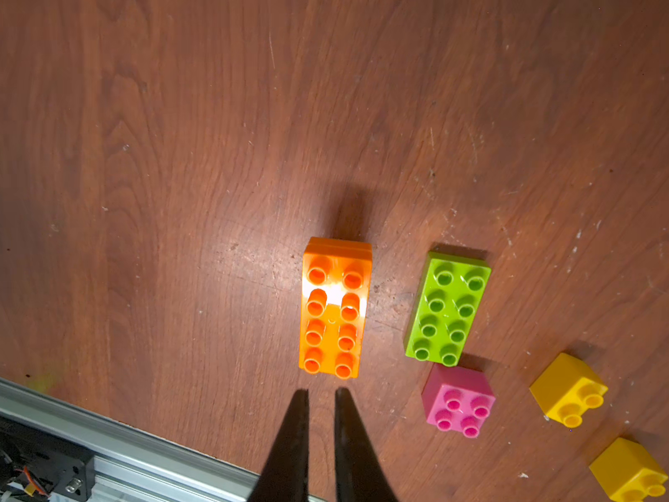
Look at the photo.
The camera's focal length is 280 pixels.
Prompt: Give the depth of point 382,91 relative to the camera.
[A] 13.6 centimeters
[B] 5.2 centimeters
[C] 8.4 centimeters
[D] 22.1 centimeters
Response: [A]

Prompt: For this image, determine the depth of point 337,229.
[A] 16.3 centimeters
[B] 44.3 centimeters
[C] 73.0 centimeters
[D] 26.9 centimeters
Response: [A]

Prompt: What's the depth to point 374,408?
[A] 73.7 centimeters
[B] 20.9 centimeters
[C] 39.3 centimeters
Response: [B]

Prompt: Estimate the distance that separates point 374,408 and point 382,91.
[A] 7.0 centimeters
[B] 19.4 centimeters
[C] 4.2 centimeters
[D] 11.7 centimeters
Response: [B]

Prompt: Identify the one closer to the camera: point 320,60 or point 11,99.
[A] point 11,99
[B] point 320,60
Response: [B]

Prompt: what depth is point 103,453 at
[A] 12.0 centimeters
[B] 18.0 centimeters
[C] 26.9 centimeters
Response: [C]

